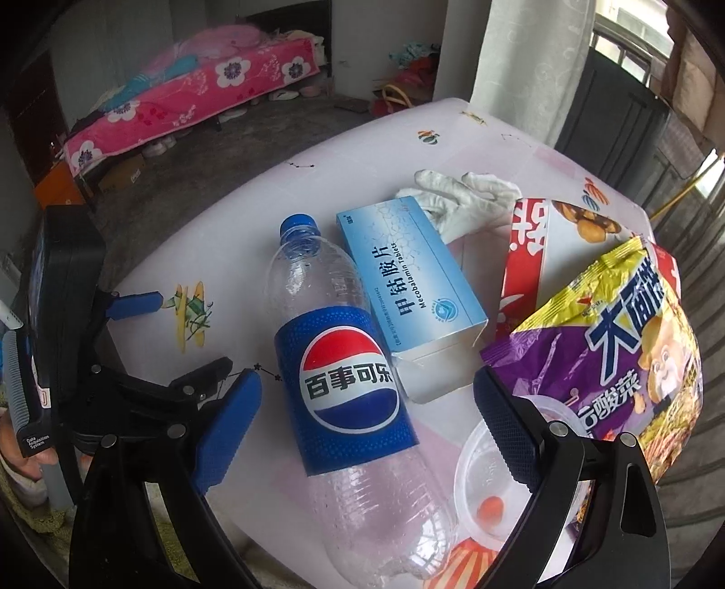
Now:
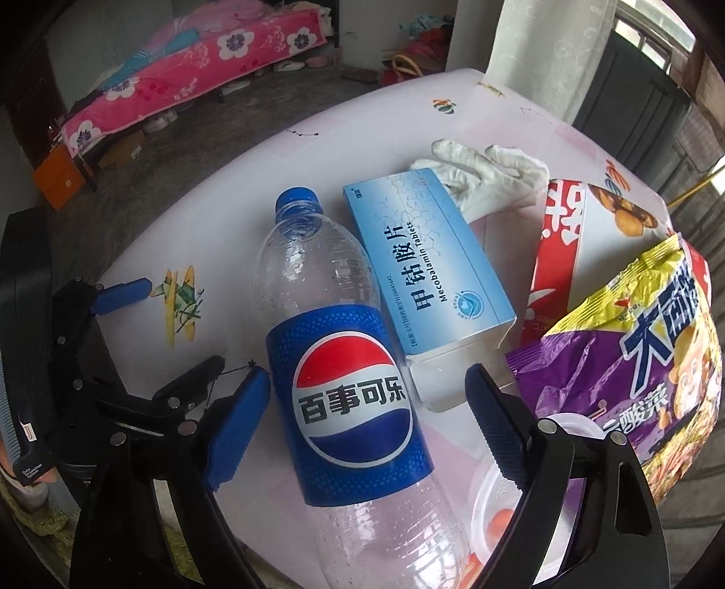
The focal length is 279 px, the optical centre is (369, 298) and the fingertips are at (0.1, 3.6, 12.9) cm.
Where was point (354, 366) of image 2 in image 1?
[350, 353]
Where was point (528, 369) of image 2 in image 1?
[501, 363]
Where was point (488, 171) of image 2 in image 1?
[465, 196]
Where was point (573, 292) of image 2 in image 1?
[540, 296]
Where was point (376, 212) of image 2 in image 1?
[365, 235]
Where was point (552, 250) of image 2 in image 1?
[519, 260]
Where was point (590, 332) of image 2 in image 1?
[556, 328]
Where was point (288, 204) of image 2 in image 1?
[291, 228]
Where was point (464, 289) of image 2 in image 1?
[441, 297]
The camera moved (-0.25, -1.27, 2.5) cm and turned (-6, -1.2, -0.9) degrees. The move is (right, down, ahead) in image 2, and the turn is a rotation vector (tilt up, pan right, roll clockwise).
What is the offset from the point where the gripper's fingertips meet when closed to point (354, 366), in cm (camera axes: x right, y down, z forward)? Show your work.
In image 1: (350, 353)
Lens distortion: small
Corrected for the turn = (350, 353) rotated by (6, 1.2, 0.9) degrees = (355, 323)
Disparity in y = 323 − 366 = -43 px
Pixels from centre = 323 − 298 = 25 px
Depth = (focal length × move down − pixels from centre × move ahead) / disparity = (279 × (-1.27) − 25 × 2.5) / (-43) = (-354.33 − 62.5) / (-43) = -416.83 / (-43) = 9.7 cm
Right of the camera = (x − centre x) × depth / focal length = (354 − 369) × 9.7 / 279 = -0.5 cm
Down from the camera = (y − centre y) × depth / focal length = (366 − 298) × 9.7 / 279 = 2.4 cm
Offset = (right, down, depth) − fingertips = (-0.5, 2.4, 9.7) − (0.1, 3.6, 12.9) = (-0.6, -1.2, -3.2) cm
Between the fingers? no
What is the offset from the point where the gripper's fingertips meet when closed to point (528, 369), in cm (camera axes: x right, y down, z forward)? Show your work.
In image 1: (501, 363)
Lens distortion: noticeable, but triangulation still works here
Corrected for the turn = (501, 363) rotated by (6, 1.2, 0.9) degrees = (505, 335)
Disparity in y = 335 − 369 = -34 px
Pixels from centre = 335 − 298 = 37 px
Depth = (focal length × move down − pixels from centre × move ahead) / disparity = (279 × (-1.27) − 37 × 2.5) / (-34) = (-354.33 − 92.5) / (-34) = -446.83 / (-34) = 13.1 cm
Right of the camera ≈ 8.7 cm
Down from the camera ≈ 3.9 cm
Offset = (right, down, depth) − fingertips = (8.7, 3.9, 13.1) − (0.1, 3.6, 12.9) = (8.6, 0.3, 0.2) cm
Between the fingers? no
